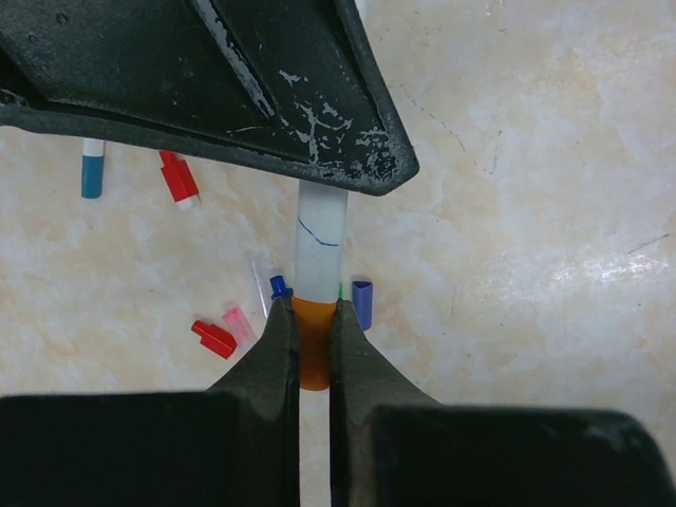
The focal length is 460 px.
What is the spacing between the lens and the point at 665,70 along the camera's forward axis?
0.709 ft

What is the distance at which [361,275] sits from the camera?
0.285 meters

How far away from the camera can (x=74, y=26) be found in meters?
0.074

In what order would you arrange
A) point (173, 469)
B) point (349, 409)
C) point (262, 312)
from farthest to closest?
point (262, 312) > point (349, 409) > point (173, 469)

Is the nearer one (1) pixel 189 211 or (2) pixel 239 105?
(2) pixel 239 105

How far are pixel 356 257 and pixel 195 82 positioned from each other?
0.670 ft

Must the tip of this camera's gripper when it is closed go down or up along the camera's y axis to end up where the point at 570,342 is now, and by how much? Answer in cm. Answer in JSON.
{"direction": "down", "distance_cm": 3.2}

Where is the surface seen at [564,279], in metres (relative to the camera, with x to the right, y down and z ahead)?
(0.125, 0.014, 0.258)

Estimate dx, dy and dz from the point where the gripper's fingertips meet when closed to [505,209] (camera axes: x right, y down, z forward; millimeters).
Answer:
(97, -43, 104)

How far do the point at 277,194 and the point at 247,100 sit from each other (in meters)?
0.193

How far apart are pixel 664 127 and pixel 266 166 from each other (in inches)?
8.60

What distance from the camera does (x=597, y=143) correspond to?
232 mm

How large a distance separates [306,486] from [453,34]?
0.327 m

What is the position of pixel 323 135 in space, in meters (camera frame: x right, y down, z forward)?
(-0.003, -0.025, 0.096)

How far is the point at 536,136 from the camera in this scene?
23.7 centimetres

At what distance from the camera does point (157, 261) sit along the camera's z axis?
317mm

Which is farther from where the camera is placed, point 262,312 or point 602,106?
point 262,312

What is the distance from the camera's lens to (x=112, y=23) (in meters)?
0.076

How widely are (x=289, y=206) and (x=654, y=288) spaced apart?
20.7cm

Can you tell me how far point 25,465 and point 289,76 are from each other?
0.077 m

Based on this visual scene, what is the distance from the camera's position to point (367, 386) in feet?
0.262

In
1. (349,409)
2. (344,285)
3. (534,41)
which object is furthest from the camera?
(344,285)

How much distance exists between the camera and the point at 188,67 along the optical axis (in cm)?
8.2

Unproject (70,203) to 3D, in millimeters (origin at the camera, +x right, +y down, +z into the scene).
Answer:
(-193, -36, 318)

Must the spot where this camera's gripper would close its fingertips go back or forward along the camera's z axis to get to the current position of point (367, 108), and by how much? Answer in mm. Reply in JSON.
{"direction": "back", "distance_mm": 53}

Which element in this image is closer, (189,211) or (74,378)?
(189,211)

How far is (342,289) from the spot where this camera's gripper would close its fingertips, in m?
0.146
